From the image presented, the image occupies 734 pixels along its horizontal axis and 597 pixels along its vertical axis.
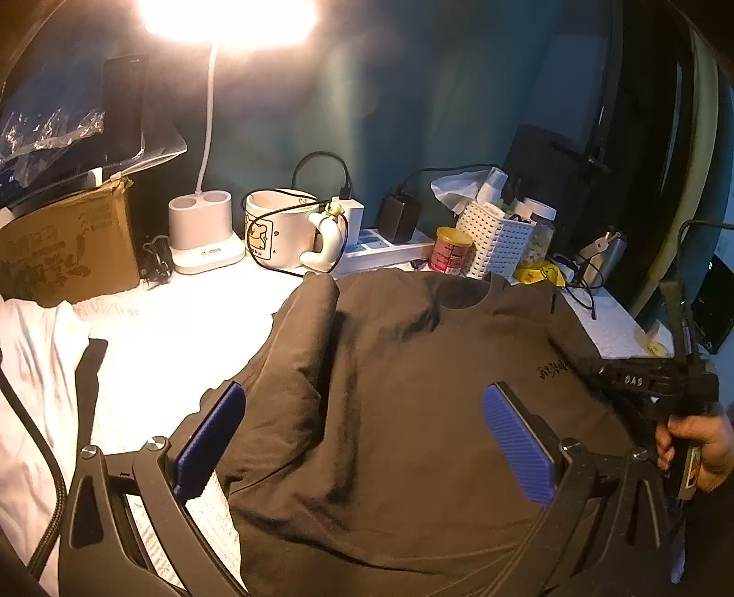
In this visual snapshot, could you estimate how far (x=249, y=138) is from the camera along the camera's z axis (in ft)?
0.95

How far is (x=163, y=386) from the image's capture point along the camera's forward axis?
0.18m

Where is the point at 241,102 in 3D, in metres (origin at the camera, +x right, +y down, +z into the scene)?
(-0.142, -0.231, 0.241)

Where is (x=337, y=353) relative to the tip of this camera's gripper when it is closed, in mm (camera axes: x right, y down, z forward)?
(-21, 5, 89)

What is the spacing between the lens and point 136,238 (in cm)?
26.0

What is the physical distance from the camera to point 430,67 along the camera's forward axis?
0.813ft

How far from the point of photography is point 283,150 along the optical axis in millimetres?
322

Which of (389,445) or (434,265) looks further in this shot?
(434,265)

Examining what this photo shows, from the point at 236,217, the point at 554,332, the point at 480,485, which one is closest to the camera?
the point at 480,485

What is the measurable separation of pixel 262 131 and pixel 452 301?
0.32m

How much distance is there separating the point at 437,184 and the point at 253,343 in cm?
33.1

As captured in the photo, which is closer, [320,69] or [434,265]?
[320,69]

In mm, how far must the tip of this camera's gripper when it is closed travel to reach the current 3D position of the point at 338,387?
74

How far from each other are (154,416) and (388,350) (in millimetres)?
212

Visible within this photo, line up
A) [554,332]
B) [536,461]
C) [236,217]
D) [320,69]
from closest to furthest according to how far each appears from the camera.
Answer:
[536,461] → [320,69] → [554,332] → [236,217]

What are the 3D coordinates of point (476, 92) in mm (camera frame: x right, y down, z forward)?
(150, -281, 277)

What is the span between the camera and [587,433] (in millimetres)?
210

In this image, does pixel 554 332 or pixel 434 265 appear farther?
pixel 434 265

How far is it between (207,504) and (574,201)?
0.86 m

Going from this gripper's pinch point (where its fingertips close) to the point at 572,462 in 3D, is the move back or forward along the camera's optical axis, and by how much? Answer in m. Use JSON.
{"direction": "back", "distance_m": 0.077}

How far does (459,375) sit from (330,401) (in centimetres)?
13.4

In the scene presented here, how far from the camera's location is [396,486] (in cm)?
16.3

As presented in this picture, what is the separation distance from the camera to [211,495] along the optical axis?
0.13 metres

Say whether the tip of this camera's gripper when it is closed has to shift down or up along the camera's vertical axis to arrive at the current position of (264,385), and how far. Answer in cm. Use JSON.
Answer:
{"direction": "down", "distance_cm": 2.2}

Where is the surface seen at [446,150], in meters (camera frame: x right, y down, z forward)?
(0.118, -0.220, 0.351)

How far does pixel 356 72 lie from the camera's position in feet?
0.78

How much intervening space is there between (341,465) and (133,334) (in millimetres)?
225
